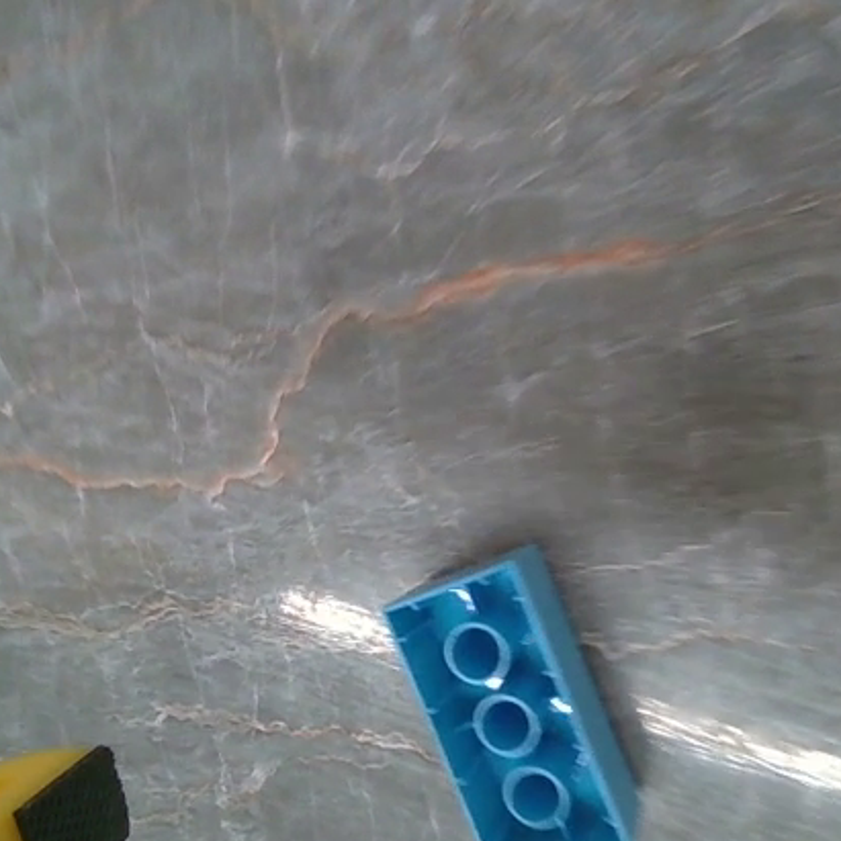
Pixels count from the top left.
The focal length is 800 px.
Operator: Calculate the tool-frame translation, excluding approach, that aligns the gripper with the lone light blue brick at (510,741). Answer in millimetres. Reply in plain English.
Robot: It's 2 millimetres right and 48 millimetres down.
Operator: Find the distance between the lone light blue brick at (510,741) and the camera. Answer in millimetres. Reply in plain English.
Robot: About 165 millimetres from the camera.
